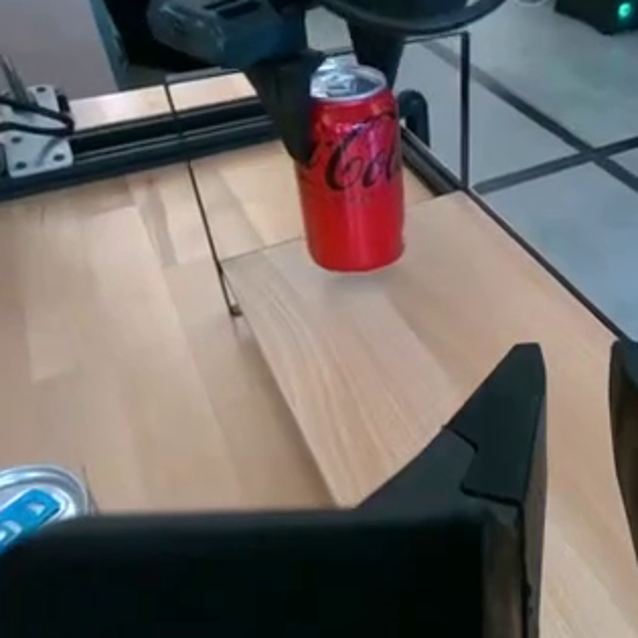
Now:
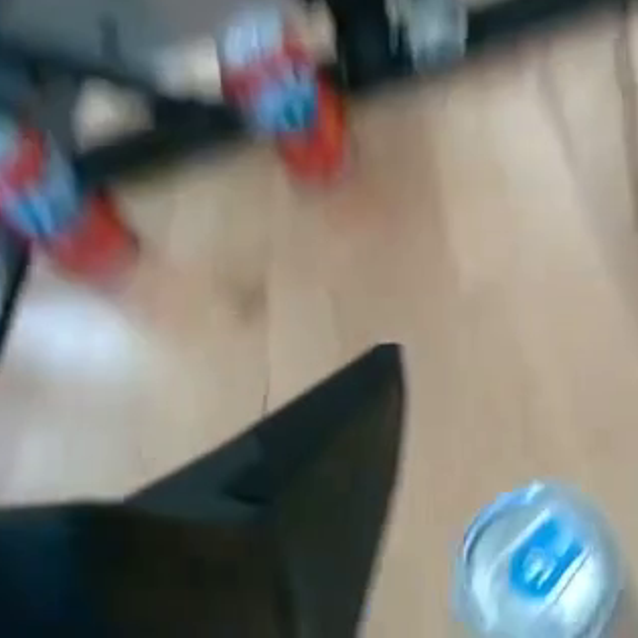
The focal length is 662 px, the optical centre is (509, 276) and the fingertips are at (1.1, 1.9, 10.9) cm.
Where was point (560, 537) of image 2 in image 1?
[34, 505]
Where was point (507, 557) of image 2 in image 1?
out of view
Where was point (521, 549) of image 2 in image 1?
out of view
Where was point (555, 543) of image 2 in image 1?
[29, 511]
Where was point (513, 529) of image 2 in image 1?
out of view
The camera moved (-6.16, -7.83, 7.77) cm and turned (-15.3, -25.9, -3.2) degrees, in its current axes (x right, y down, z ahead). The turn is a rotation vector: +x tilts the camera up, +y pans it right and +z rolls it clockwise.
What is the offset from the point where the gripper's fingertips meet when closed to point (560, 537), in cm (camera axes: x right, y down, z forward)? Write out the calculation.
In image 1: (34, 505)
Lens distortion: small
With the camera's turn undone = (34, 505) rotated by (15.3, 25.9, 3.2) degrees = (402, 281)
Disparity in y = 281 − 537 = -256 px
Pixels from centre = 281 − 276 = 5 px
Depth = (focal length × move down − pixels from centre × move ahead) ÷ disparity = (662 × (-7.83) − 5 × 7.77) ÷ (-256) = (-5183.46 − 38.85) ÷ (-256) = -5222.31 ÷ (-256) = 20.4 cm
Right of the camera = (x − centre x) × depth ÷ focal length = (560 − 509) × 20.4 ÷ 662 = 1.6 cm
Down from the camera = (y − centre y) × depth ÷ focal length = (537 − 276) × 20.4 ÷ 662 = 8.0 cm
Offset = (right, down, depth) − fingertips = (1.6, 8.0, 20.4) − (1.1, 1.9, 10.9) = (0.5, 6.1, 9.5) cm
Would closing now pinch that exact spot? no
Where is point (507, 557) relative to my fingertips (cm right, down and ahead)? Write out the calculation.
In image 1: out of view, so can't triangulate
Depth by eye ≈ 20.4 cm
Right of the camera = (x − centre x) × depth ÷ focal length = (507 − 509) × 20.4 ÷ 662 = -0.1 cm
Down from the camera = (y − centre y) × depth ÷ focal length = (557 − 276) × 20.4 ÷ 662 = 8.7 cm
Offset = (right, down, depth) − fingertips = (-0.1, 8.7, 20.4) − (1.1, 1.9, 10.9) = (-1.2, 6.8, 9.5) cm
Would closing now pinch that exact spot? no
